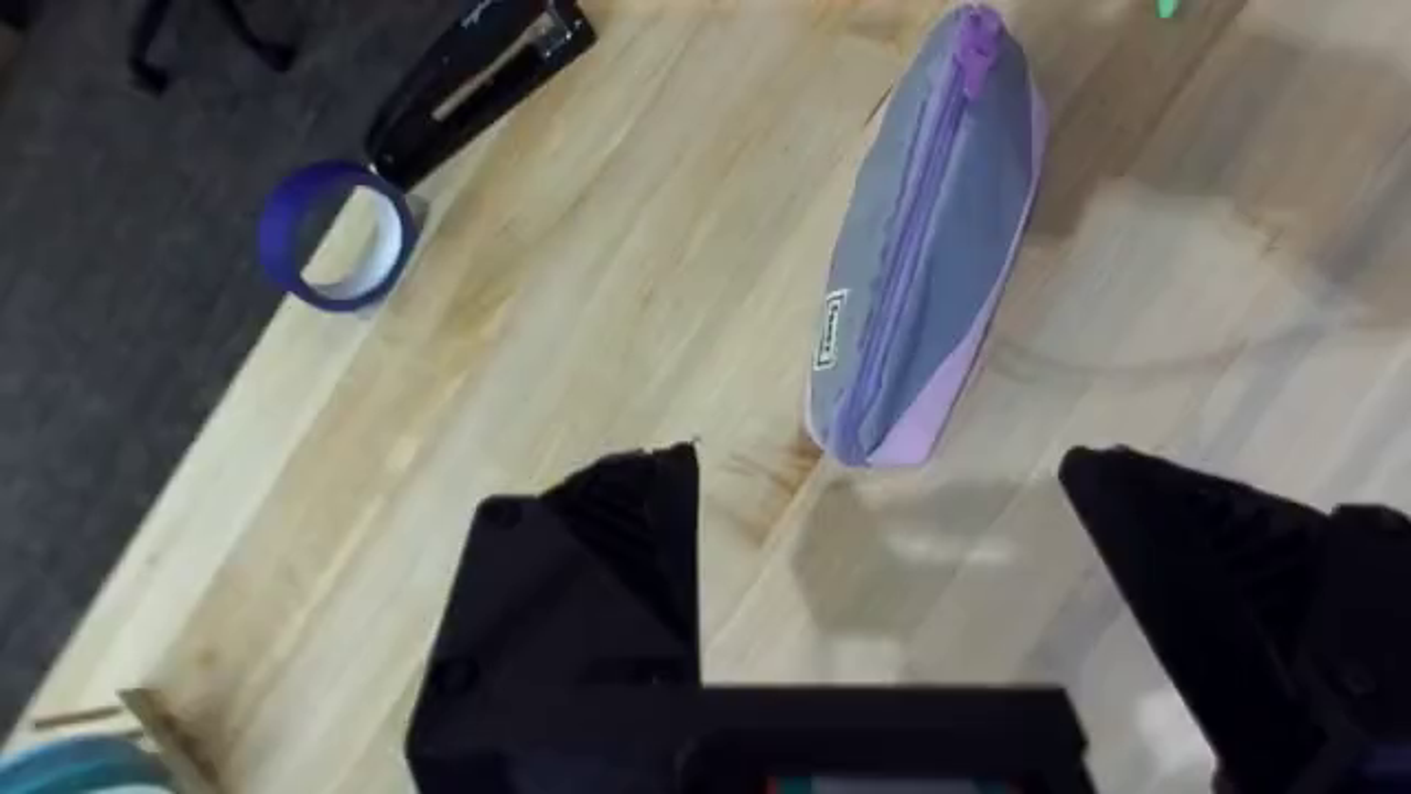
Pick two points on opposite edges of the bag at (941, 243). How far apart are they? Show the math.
True size: about 8.2 cm
Edge pixels: (848, 213), (1009, 266)
Apparent size = sqrt((1009 - 848)^2 + (266 - 213)^2) = 169 px
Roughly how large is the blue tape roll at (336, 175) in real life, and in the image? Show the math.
True size: about 9.5 cm
Edge pixels: (268, 200), (402, 267)
Apparent size = sqrt((402 - 268)^2 + (267 - 200)^2) = 150 px
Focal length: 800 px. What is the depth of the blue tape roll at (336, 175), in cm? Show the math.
Distance from the camera = focal length * true size / apparent size = 800 * 9.5 / 150 = 50.7 cm
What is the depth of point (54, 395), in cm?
213.5
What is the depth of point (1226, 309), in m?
0.382
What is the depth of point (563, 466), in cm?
49.5
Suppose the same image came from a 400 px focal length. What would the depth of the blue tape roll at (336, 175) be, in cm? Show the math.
Distance from the camera = focal length * true size / apparent size = 400 * 9.5 / 150 = 25.3 cm
